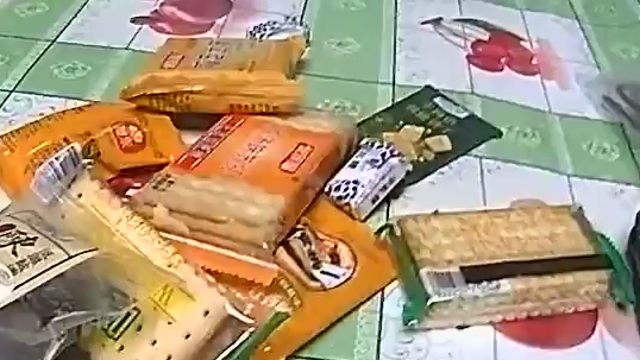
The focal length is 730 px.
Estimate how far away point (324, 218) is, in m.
0.309
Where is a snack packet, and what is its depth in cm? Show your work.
Position in the image: (194, 73)
Endpoints: (133, 77), (295, 74)
Apparent size = sqrt((295 - 133)^2 + (77 - 74)^2) = 162 px
Physical size: about 7.3 cm
Distance from the camera = focal length * physical size / apparent size = 730 * 7.3 / 162 = 32.9 cm
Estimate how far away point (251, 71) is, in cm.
32.7
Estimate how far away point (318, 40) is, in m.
0.436
